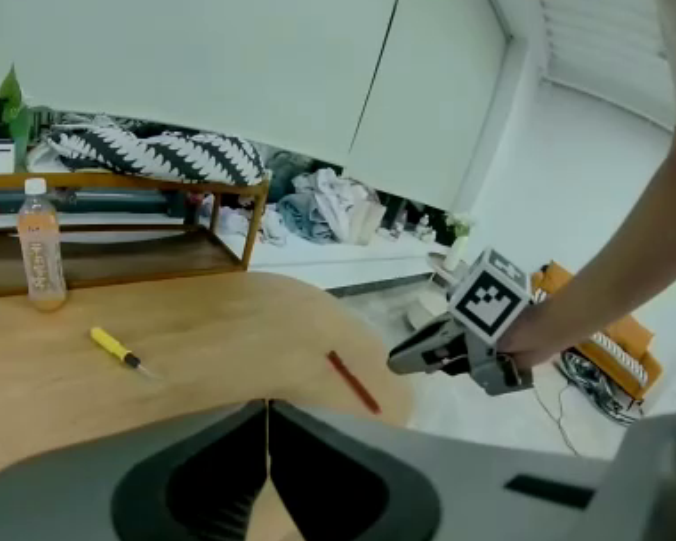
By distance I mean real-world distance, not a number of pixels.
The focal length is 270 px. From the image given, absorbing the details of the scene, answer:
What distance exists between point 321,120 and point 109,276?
108.9cm

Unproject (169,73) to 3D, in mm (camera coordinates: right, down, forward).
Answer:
(-495, -643, 632)

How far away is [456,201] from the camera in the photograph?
8.949 feet

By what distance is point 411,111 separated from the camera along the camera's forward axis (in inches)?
62.40

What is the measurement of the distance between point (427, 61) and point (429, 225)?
133.7 cm

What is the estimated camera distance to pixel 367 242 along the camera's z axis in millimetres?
1559

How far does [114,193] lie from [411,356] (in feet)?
3.834

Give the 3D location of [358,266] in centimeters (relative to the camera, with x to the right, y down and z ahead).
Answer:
(12.4, -2.7, 165.0)

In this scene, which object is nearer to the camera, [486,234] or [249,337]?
[249,337]

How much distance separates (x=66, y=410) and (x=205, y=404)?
18.2 centimetres

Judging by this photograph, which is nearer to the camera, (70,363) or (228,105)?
(70,363)

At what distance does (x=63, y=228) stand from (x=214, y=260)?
447 mm

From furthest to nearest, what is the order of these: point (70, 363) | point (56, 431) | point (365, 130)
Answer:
point (365, 130)
point (70, 363)
point (56, 431)

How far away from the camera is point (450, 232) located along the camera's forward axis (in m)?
2.525

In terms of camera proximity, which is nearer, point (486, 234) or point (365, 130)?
point (365, 130)

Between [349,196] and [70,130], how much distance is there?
117.3cm

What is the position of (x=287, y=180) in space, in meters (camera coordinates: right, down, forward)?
(-0.266, -0.500, 1.431)

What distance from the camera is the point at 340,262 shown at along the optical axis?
1.499 metres

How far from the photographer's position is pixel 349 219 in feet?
4.448

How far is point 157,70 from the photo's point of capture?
0.599 meters

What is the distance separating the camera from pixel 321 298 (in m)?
0.696

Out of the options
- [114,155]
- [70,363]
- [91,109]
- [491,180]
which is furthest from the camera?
[491,180]

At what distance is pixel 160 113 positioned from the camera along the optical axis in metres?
0.676
